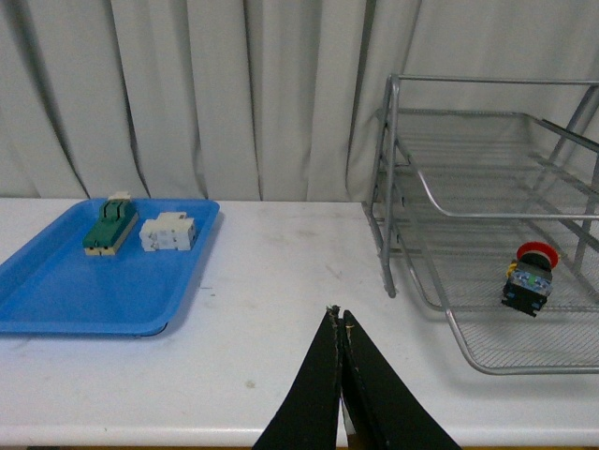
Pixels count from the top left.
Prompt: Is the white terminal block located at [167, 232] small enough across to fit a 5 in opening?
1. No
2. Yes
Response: 2

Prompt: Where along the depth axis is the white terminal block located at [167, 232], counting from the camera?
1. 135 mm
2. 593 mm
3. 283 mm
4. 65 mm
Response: 2

